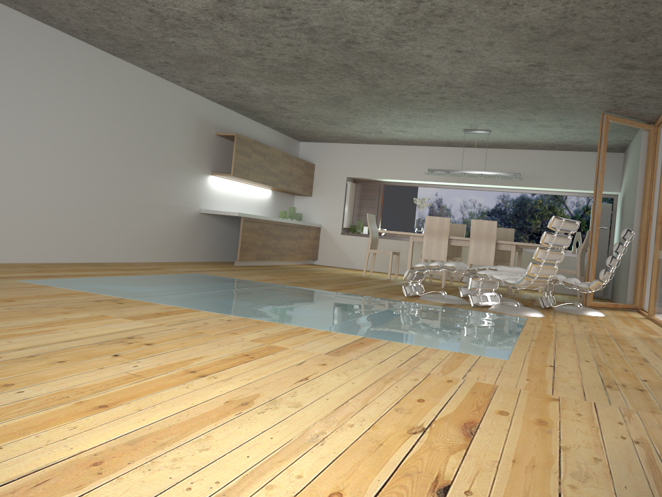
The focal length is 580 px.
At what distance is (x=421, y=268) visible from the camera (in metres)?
6.20

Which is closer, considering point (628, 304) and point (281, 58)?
point (281, 58)

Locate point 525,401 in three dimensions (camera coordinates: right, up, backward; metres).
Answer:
(0.77, -0.60, -2.29)

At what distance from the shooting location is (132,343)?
8.69ft

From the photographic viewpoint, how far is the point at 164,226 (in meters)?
7.93

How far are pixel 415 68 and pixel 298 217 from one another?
5.07 metres

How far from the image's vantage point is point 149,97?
737 cm

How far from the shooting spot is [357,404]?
202 cm

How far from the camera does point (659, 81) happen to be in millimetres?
5743

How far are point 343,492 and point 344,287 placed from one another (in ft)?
17.8

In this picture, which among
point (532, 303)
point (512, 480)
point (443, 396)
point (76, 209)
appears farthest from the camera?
point (532, 303)

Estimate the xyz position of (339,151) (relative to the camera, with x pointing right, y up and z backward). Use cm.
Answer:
(16, 194, -1141)

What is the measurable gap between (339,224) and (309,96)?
3.95m

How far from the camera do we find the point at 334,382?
2.30 m

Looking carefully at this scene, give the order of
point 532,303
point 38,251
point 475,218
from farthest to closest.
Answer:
point 475,218 → point 532,303 → point 38,251

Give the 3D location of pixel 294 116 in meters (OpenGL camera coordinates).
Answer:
(-0.59, 2.13, -9.20)

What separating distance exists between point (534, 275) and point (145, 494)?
4870mm

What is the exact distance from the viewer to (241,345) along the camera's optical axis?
2.83 meters

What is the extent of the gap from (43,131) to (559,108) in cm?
597

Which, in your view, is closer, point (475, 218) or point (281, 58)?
point (281, 58)

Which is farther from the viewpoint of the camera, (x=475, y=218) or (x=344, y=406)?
(x=475, y=218)

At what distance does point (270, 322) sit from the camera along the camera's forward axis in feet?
11.9

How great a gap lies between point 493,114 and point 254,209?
14.7 ft
